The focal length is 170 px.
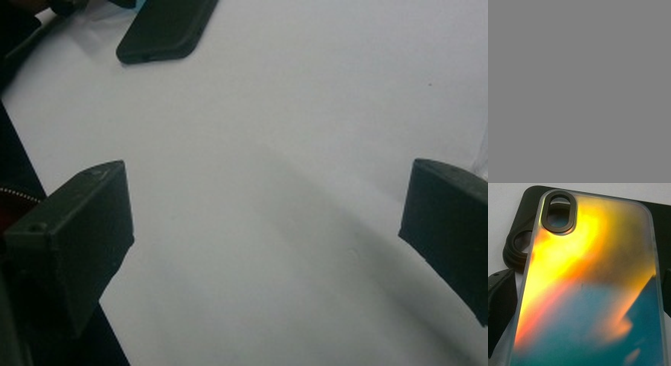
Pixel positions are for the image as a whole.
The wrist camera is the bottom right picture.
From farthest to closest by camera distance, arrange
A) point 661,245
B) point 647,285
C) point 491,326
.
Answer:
1. point 661,245
2. point 647,285
3. point 491,326

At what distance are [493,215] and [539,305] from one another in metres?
0.092

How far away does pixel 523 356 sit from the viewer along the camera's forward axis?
0.060m

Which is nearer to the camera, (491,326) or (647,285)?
(491,326)

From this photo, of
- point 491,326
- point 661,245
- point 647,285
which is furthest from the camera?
point 661,245

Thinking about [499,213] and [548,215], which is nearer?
[548,215]

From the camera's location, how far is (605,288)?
8.5 cm

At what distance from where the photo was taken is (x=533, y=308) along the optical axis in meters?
0.071

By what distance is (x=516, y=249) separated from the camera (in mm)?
100

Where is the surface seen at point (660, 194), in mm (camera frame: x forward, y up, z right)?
(162, 77, 78)

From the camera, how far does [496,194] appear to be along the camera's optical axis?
0.135 meters

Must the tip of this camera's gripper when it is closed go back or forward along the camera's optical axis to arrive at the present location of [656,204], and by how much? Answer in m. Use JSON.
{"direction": "forward", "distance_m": 0.025}

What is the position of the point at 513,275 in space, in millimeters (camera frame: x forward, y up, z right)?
(82, -1, -34)

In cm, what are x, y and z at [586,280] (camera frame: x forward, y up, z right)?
(8.6, -0.3, 0.4)

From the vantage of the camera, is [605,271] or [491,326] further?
[605,271]

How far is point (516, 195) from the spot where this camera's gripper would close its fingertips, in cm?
9.7

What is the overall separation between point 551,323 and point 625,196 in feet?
0.446

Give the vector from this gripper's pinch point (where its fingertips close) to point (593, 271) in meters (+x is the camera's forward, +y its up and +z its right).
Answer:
(-0.025, 0.008, 0.003)

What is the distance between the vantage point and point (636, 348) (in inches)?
2.97

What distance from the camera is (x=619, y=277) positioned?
89 mm

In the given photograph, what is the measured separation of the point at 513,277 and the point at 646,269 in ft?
0.234

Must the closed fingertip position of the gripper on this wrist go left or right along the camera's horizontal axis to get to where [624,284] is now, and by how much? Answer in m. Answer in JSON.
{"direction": "right", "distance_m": 0.019}

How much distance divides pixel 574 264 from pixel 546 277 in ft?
0.054

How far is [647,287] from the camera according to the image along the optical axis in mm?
88

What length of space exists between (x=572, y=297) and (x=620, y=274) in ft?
0.095

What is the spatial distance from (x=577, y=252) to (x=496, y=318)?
0.051m

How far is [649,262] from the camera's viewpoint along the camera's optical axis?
9.3 cm
